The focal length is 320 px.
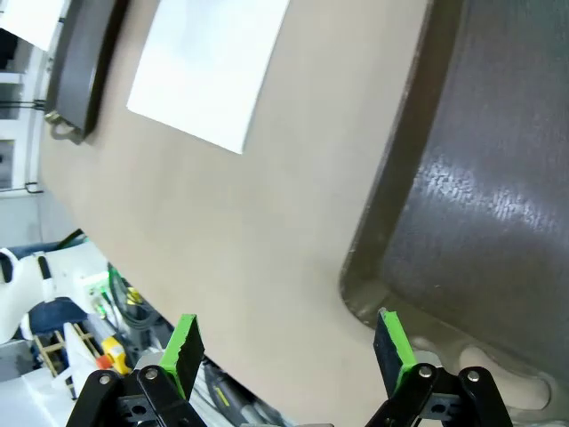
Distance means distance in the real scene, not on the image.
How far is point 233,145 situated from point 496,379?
29.6 cm

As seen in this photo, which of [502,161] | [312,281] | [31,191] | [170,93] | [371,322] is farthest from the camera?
[31,191]

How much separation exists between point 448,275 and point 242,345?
21.5 centimetres

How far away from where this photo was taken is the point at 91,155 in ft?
1.495

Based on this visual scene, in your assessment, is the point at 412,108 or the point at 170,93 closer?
the point at 412,108

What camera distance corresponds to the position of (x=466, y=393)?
7.6 centimetres

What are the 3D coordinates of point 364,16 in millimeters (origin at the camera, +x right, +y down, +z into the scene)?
(59, -158, 206)

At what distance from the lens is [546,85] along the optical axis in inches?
5.75

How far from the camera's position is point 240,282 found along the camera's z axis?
30.4 centimetres

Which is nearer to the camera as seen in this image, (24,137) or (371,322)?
(371,322)

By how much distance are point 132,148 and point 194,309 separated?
0.730 ft

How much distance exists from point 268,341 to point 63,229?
12.118 feet

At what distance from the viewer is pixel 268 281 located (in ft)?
0.935

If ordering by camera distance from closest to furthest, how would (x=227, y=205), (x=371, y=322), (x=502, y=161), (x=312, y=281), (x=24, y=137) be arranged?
(x=502, y=161) → (x=371, y=322) → (x=312, y=281) → (x=227, y=205) → (x=24, y=137)

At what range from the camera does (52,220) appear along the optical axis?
3.212 m

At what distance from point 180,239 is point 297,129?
0.602 feet

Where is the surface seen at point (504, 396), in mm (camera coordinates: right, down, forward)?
(163, 130, 178)

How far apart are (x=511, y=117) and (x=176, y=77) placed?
32.6 centimetres

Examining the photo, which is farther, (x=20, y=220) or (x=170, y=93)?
(x=20, y=220)

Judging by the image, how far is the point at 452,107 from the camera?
184 mm

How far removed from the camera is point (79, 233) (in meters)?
0.772

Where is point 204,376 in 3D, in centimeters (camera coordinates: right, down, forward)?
(-16.6, 30.6, 58.0)

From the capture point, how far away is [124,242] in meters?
0.420
